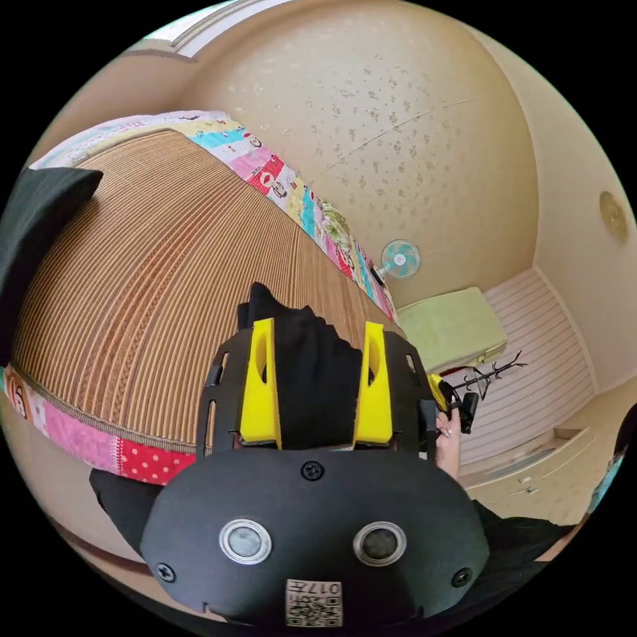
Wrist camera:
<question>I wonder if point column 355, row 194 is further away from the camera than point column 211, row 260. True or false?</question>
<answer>True</answer>
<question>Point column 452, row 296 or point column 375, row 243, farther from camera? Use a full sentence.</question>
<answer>In terms of distance to the camera, between point column 452, row 296 and point column 375, row 243 the larger belongs to point column 452, row 296.</answer>
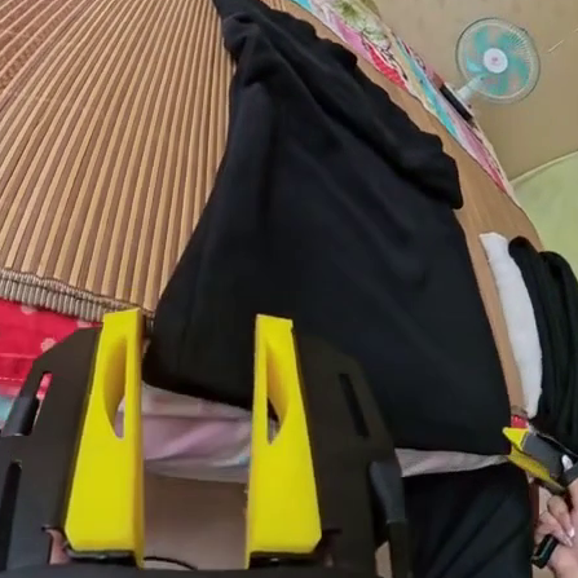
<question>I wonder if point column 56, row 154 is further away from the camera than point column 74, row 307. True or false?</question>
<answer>True</answer>
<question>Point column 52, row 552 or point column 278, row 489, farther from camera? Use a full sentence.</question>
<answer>In terms of distance to the camera, between point column 52, row 552 and point column 278, row 489 the larger belongs to point column 278, row 489.</answer>
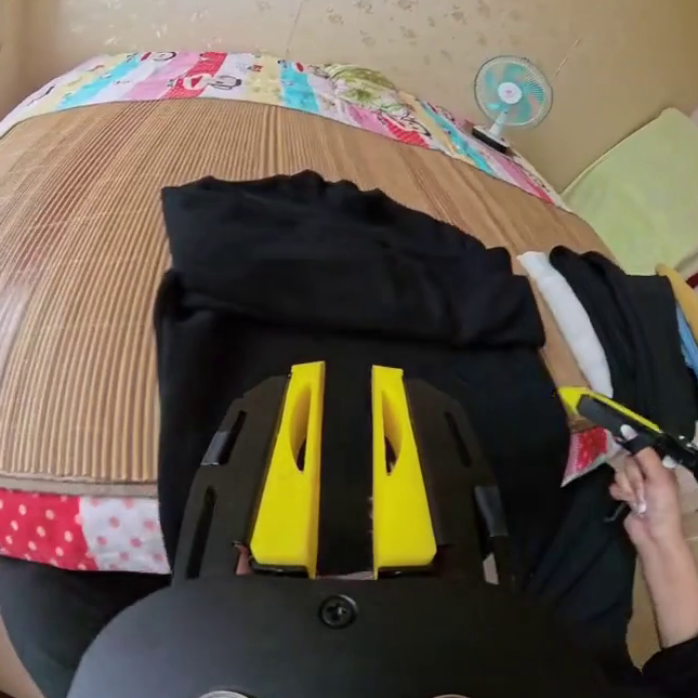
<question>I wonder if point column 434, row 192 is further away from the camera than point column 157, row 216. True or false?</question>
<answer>True</answer>
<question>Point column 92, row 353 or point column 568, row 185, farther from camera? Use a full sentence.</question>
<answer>In terms of distance to the camera, between point column 92, row 353 and point column 568, row 185 the larger belongs to point column 568, row 185.</answer>
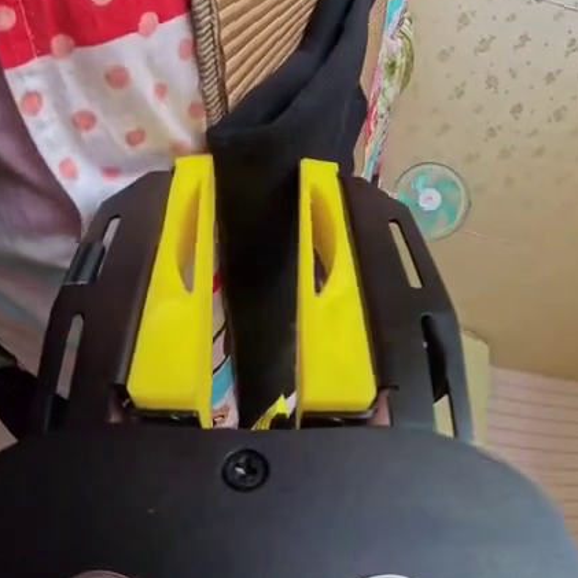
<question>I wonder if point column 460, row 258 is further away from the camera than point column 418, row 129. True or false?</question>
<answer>True</answer>
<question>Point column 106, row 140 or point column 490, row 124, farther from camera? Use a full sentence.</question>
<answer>In terms of distance to the camera, between point column 106, row 140 and point column 490, row 124 the larger belongs to point column 490, row 124.</answer>
